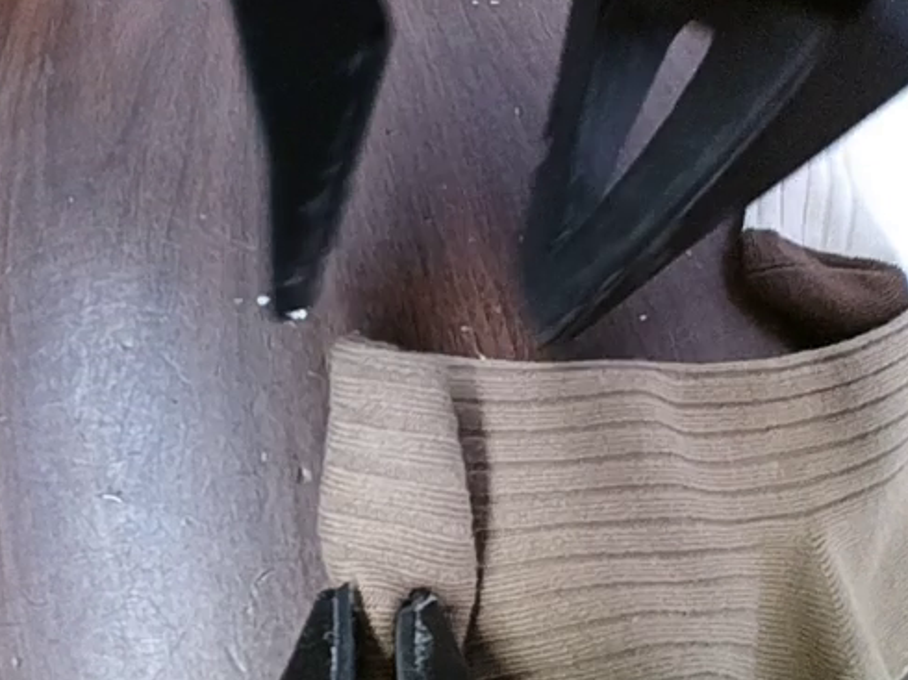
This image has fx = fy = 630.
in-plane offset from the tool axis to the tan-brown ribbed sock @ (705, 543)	6.3 cm right; 0.1 cm up
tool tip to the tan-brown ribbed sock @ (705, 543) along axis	1.0 cm
